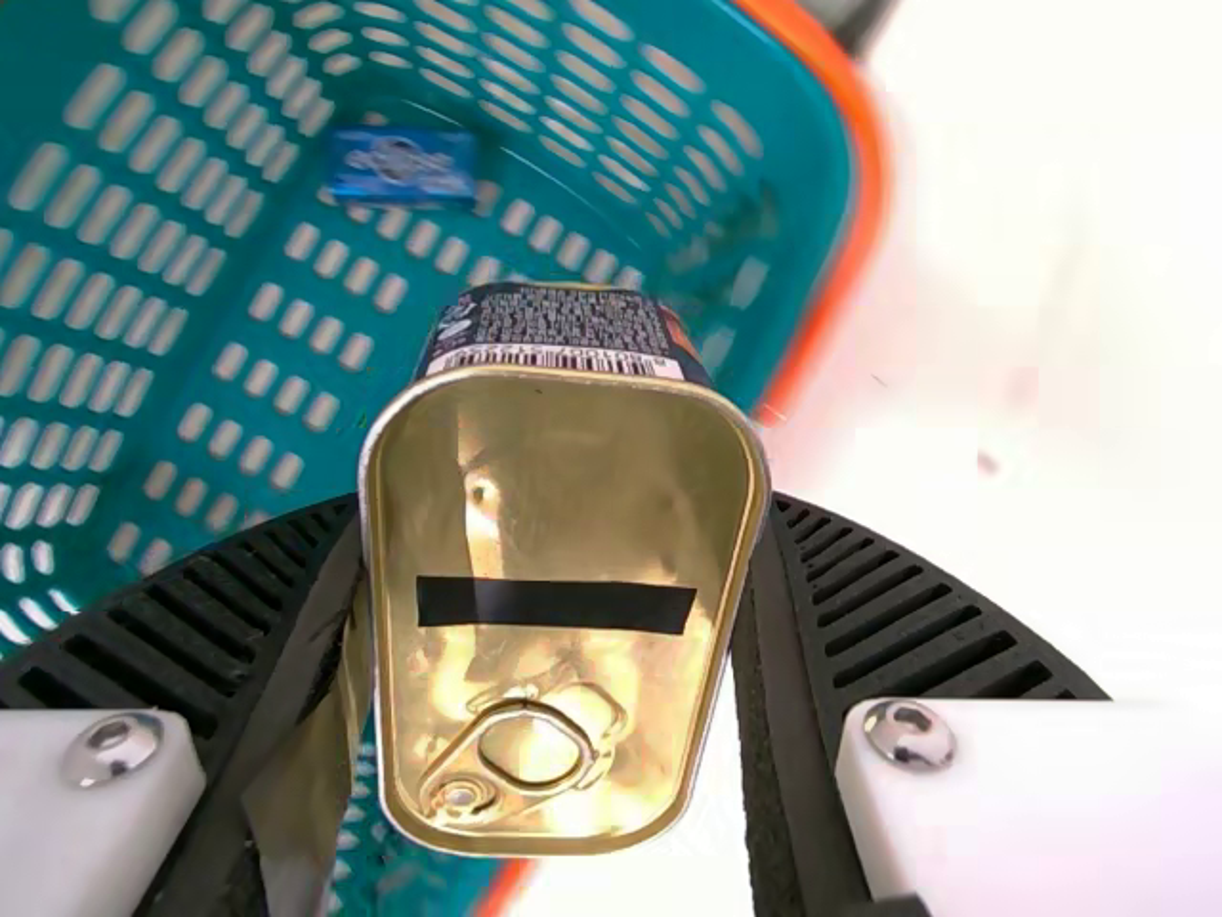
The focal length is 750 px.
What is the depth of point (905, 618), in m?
0.089
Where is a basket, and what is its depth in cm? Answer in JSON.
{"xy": [210, 323], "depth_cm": 38.4}
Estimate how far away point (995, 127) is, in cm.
30.9
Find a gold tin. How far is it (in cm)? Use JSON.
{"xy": [531, 740], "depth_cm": 11.9}
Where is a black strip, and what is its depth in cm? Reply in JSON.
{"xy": [451, 600], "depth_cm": 11.0}
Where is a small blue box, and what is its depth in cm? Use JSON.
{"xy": [375, 163], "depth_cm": 38.4}
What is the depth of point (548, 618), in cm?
11.2
